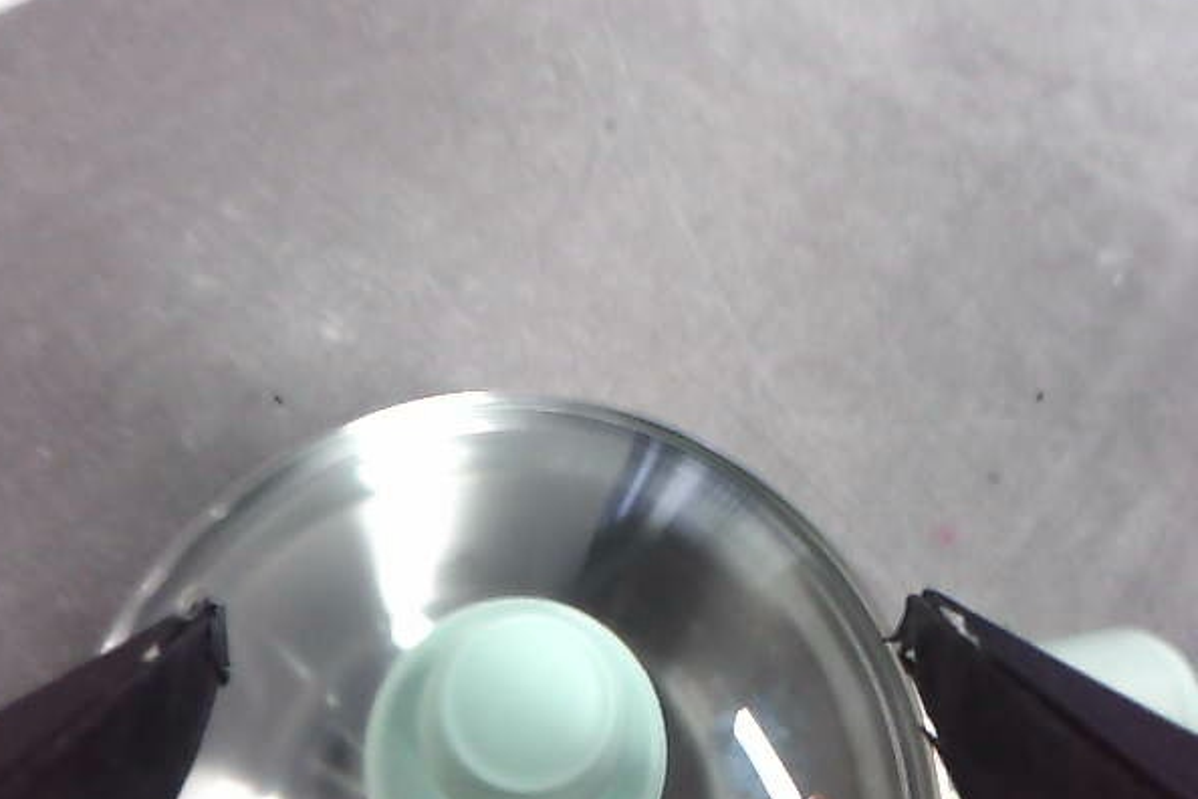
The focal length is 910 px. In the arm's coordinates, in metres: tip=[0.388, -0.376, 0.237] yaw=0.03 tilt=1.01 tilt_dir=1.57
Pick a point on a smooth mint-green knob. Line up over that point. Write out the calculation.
Smooth mint-green knob: pixel (515, 751)
Where the gripper would land: (571, 670)
Error right in the picture ≈ -0.008 m
Error up in the picture ≈ -0.011 m
Picture right, in the arm's axes = (cos(yaw), sin(yaw)) = (cos(0.03), sin(0.03)) = (1.000, 0.030)
Picture up, in the arm's axes = (-sin(yaw), cos(yaw)) = (-0.030, 1.000)
Move = error right × picture right + error up × picture up = -0.008 × (1.000, 0.030) + (-0.011) × (-0.030, 1.000) = (-0.008, -0.011) m
Goal = tip + move = (0.388, -0.376) + (-0.008, -0.011) = (0.380, -0.387) m
Distance to move = √((-0.008)² + (-0.011)²) = 0.014 m
Already lined up (within 0.02 m)? 0.014 < 0.02, so yes
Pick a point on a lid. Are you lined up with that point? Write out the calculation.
Lid: pixel (438, 505)
Where the gripper would land: (571, 670)
Error right in the picture ≈ -0.027 m
Error up in the picture ≈ 0.048 m
Picture right, in the arm's axes = (cos(yaw), sin(yaw)) = (cos(0.03), sin(0.03)) = (1.000, 0.030)
Picture up, in the arm's axes = (-sin(yaw), cos(yaw)) = (-0.030, 1.000)
Move = error right × picture right + error up × picture up = -0.027 × (1.000, 0.030) + 0.048 × (-0.030, 1.000) = (-0.028, 0.047) m
Goal = tip + move = (0.388, -0.376) + (-0.028, 0.047) = (0.360, -0.329) m
Distance to move = √((-0.028)² + 0.047²) = 0.055 m
Lined up (within 0.02 m)? 0.055 ≥ 0.02, so no
